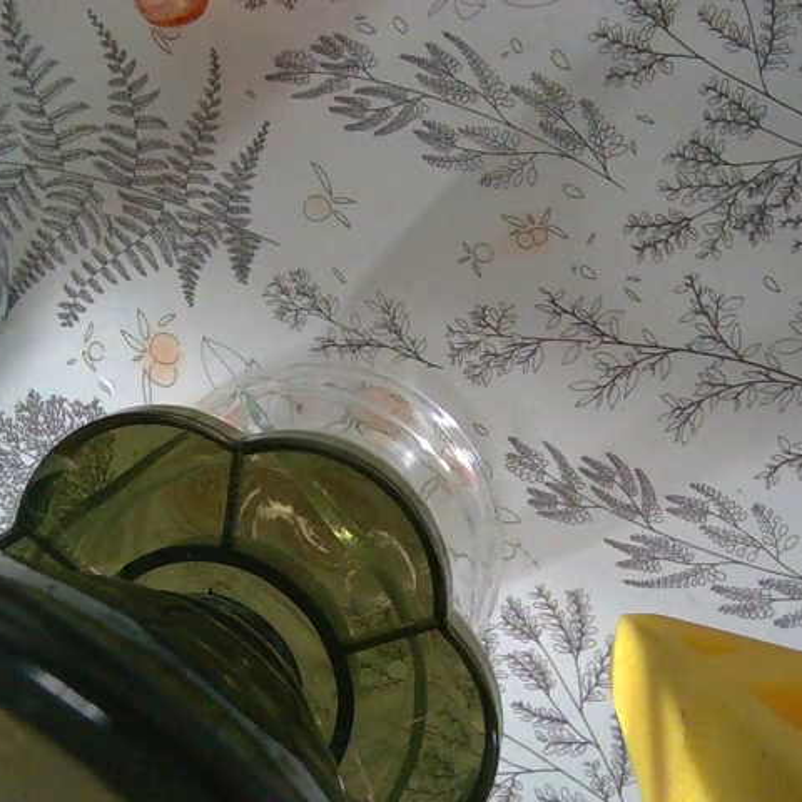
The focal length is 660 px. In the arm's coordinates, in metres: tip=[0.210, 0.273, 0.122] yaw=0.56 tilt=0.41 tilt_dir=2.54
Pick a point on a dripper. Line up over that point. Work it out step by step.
Dripper: at (259, 553)
Going straight down, the gripper lands at: (401, 611)
Gap right in the image ≈ -0.022 m
Gap up in the image ≈ 0.009 m
Image right, in the arm's axes = (cos(yaw), sin(yaw)) = (cos(0.56), sin(0.56)) = (0.847, 0.531)
Image up, in the arm's axes = (-sin(yaw), cos(yaw)) = (-0.531, 0.847)
Move = gap right × image right + gap up × image up = -0.022 × (0.847, 0.531) + 0.009 × (-0.531, 0.847) = (-0.023, -0.004) m
Goal = tip + move = (0.210, 0.273) + (-0.023, -0.004) = (0.187, 0.269) m
Distance to move = √((-0.023)² + (-0.004)²) = 0.023 m
Lined up to begin with (within 0.02 m)? 0.023 ≥ 0.02, so no
